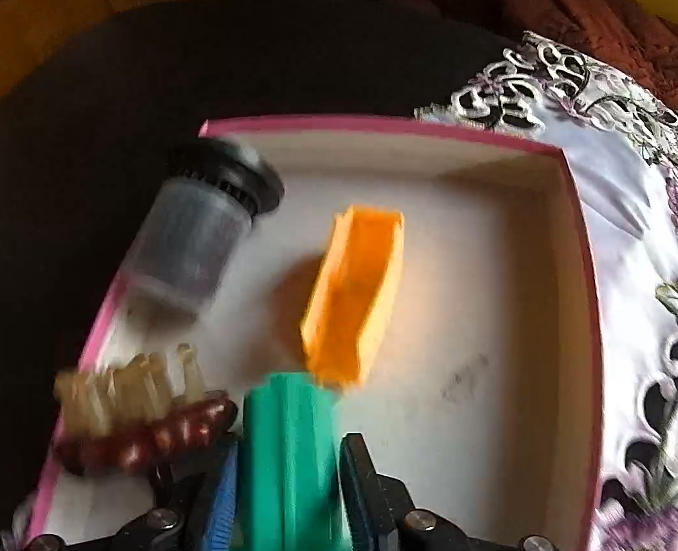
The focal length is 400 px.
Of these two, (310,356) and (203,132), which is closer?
(310,356)

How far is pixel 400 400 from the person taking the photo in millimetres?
139

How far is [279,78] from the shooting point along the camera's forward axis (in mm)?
270

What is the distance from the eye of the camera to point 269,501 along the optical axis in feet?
0.302

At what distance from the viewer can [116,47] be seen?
40.1 cm

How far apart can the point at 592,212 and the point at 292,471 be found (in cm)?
19.4

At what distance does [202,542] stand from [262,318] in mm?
108

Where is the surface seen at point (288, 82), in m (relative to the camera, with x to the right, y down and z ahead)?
(-0.032, -0.142, 0.264)

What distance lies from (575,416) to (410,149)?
0.138 m

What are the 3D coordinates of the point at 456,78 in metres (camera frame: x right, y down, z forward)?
(0.086, -0.142, 0.250)

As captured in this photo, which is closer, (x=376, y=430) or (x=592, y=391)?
(x=592, y=391)

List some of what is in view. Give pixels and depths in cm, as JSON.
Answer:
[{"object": "black cap", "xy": [232, 171], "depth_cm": 15.0}, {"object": "pink-rimmed tray", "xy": [583, 289], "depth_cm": 13.0}, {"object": "orange block", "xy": [355, 302], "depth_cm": 13.9}]

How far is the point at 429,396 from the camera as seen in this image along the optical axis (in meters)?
0.139

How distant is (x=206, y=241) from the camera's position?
146 millimetres

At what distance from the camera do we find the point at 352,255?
14.9 centimetres

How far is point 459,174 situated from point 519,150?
3.4 cm

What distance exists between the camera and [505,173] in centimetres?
18.0

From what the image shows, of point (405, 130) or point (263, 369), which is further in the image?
point (405, 130)
